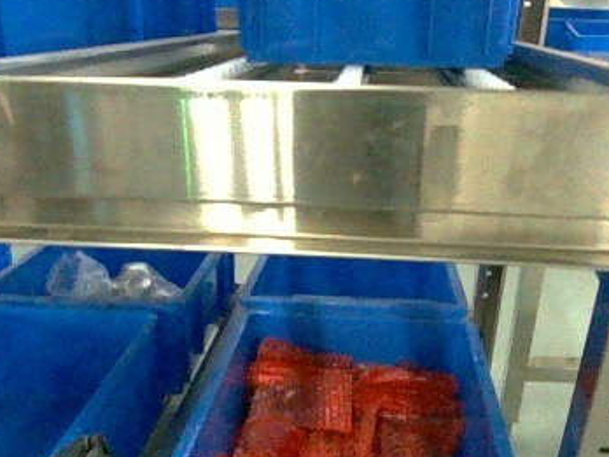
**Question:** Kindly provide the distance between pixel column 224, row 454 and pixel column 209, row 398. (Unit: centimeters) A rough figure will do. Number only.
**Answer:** 9

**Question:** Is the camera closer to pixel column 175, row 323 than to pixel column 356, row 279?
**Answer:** yes

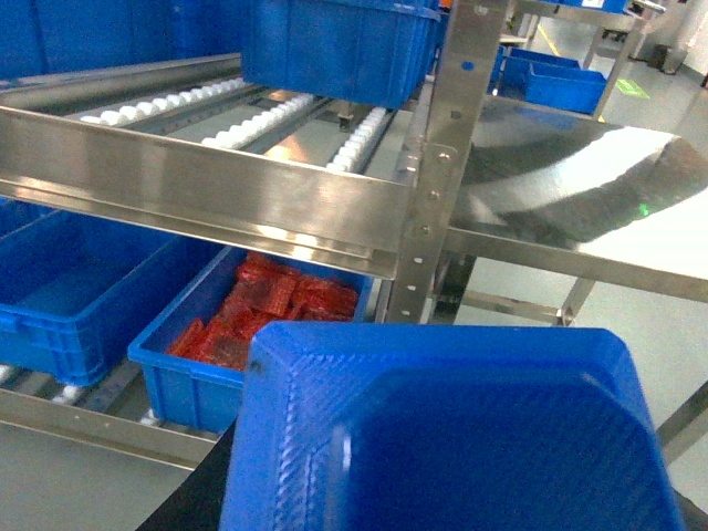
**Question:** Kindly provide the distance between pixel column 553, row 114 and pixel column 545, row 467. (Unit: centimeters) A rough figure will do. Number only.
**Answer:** 116

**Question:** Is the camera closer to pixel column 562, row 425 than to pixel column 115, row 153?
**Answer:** yes

